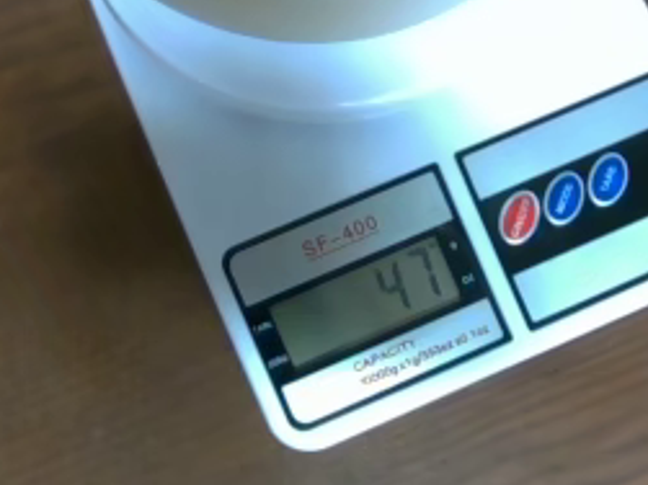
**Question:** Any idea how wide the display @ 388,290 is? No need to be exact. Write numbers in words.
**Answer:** two centimetres

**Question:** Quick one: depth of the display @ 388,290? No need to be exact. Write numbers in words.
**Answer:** twenty-four centimetres

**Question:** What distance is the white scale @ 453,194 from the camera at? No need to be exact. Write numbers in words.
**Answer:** twenty-four centimetres

